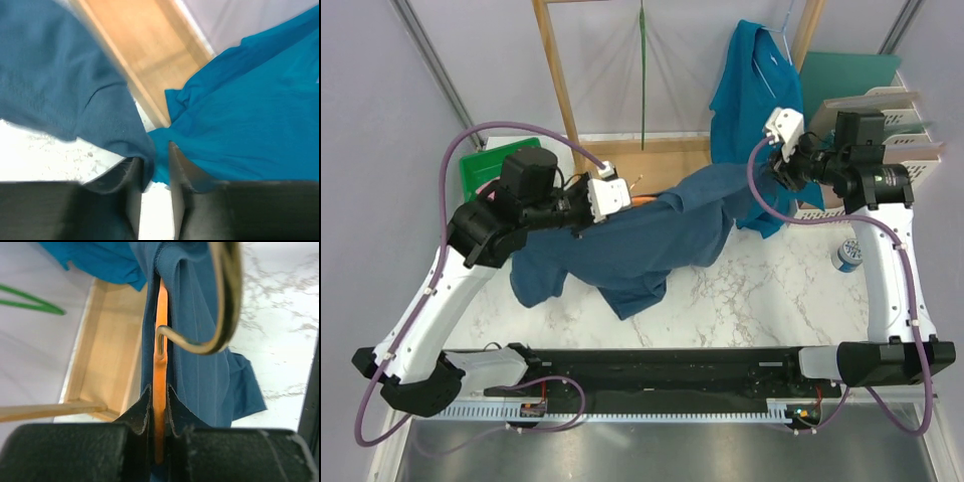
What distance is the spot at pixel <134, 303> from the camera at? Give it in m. 0.617 m
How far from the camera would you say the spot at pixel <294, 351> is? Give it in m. 0.426 m
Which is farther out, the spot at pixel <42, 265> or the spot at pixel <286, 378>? the spot at pixel <42, 265>
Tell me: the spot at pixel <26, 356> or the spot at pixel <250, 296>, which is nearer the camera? the spot at pixel <250, 296>
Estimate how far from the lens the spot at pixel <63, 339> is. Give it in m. 0.679 m
